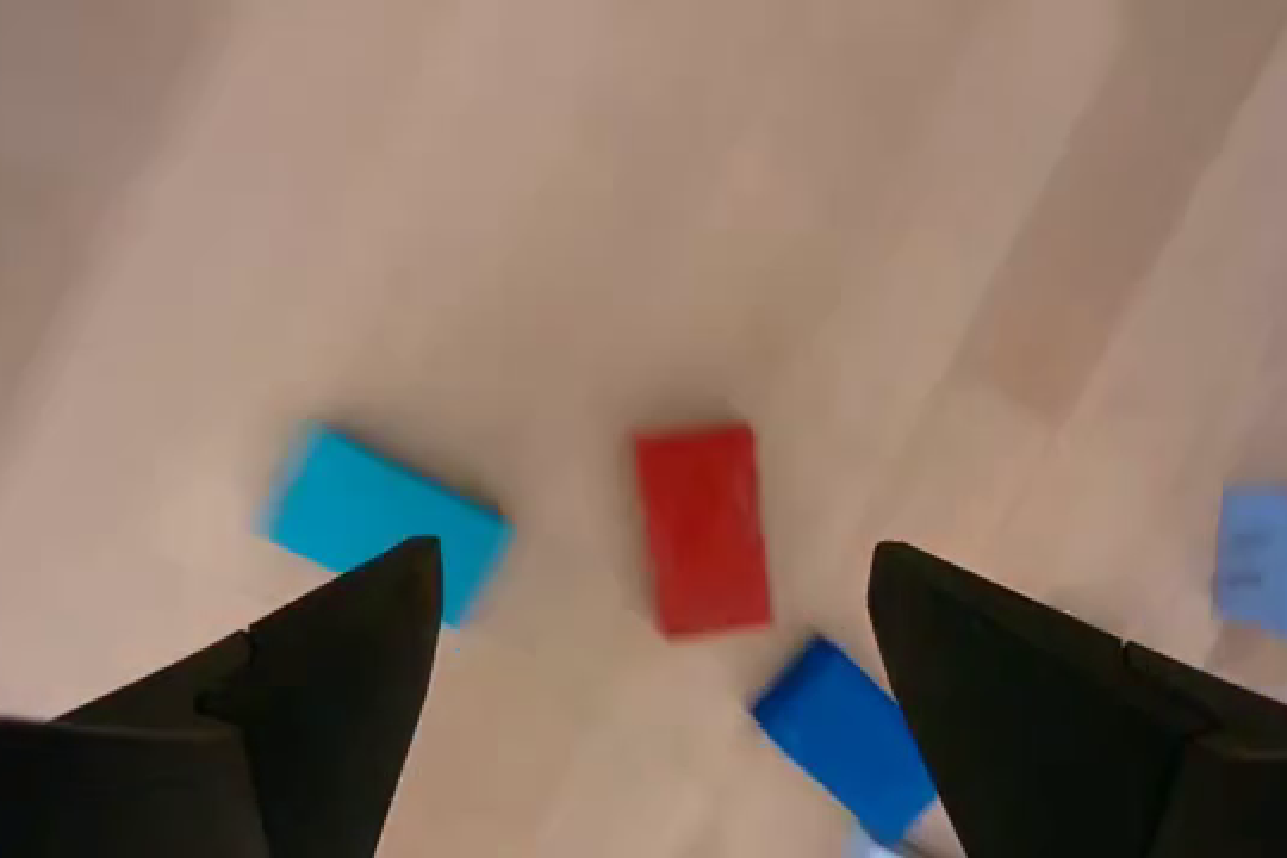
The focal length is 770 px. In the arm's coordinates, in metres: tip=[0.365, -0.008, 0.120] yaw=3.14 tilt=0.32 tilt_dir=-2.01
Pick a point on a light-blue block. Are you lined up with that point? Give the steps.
Light-blue block: pixel (384, 515)
Where the gripper would land: (556, 475)
Error right in the image ≈ -0.050 m
Error up in the image ≈ -0.009 m
Image right, in the arm's axes = (cos(yaw), sin(yaw)) = (cos(3.14), sin(3.14)) = (-1.000, 0.002)
Image up, in the arm's axes = (-sin(yaw), cos(yaw)) = (-0.002, -1.000)
Move = error right × image right + error up × image up = -0.050 × (-1.000, 0.002) + (-0.009) × (-0.002, -1.000) = (0.050, 0.009) m
Target = tip + move = (0.365, -0.008) + (0.050, 0.009) = (0.415, 0.001) m
Length of the move = √(0.050² + 0.009²) = 0.051 m
Lined up (within 0.02 m)? 0.051 ≥ 0.02, so no
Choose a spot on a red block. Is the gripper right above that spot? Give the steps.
Red block: pixel (701, 530)
Where the gripper would land: (556, 475)
Error right in the image ≈ 0.043 m
Error up in the image ≈ -0.016 m
Image right, in the arm's axes = (cos(yaw), sin(yaw)) = (cos(3.14), sin(3.14)) = (-1.000, 0.002)
Image up, in the arm's axes = (-sin(yaw), cos(yaw)) = (-0.002, -1.000)
Move = error right × image right + error up × image up = 0.043 × (-1.000, 0.002) + (-0.016) × (-0.002, -1.000) = (-0.043, 0.016) m
Target = tip + move = (0.365, -0.008) + (-0.043, 0.016) = (0.322, 0.008) m
Length of the move = √((-0.043)² + 0.016²) = 0.046 m
Lined up (within 0.02 m)? 0.046 ≥ 0.02, so no
